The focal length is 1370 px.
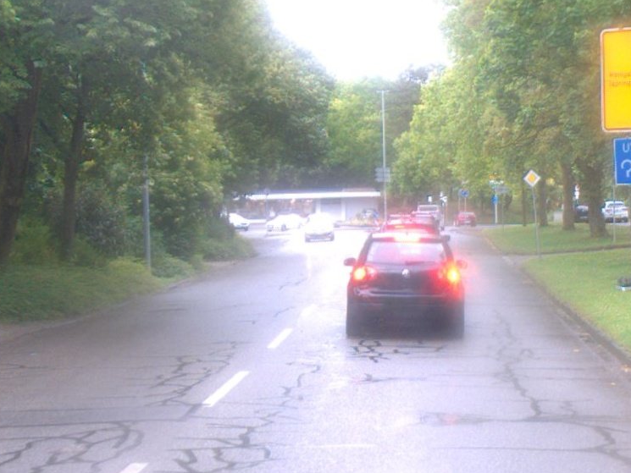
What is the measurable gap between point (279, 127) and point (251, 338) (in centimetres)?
4321

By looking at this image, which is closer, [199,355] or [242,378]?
[242,378]

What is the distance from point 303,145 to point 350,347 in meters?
45.5

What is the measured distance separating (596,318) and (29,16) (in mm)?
9665

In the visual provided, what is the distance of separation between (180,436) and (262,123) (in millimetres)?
57403

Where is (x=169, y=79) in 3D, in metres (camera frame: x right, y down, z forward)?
(-3.33, -3.45, 31.96)

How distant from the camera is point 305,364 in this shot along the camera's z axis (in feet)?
52.4

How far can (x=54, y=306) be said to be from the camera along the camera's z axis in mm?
26187

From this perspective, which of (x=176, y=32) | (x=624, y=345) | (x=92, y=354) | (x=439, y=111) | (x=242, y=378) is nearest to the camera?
(x=242, y=378)

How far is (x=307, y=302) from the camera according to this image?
28135mm

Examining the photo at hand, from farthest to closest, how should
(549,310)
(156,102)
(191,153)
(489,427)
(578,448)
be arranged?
(191,153)
(156,102)
(549,310)
(489,427)
(578,448)

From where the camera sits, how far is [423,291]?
19282 mm

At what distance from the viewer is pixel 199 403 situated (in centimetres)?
1248

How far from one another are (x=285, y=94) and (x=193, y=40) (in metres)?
40.5

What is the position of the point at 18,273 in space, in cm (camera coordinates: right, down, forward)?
(-626, 75, 2970)

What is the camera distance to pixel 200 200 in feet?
149

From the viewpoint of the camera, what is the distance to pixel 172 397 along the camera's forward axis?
13.2m

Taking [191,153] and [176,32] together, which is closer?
[176,32]

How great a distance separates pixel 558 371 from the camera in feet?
50.2

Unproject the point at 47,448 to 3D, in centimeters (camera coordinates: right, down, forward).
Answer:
(-198, 150, 1038)

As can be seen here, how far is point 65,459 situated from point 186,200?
34.8 m

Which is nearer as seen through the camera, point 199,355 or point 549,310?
point 199,355

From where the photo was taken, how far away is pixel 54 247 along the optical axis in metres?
38.0
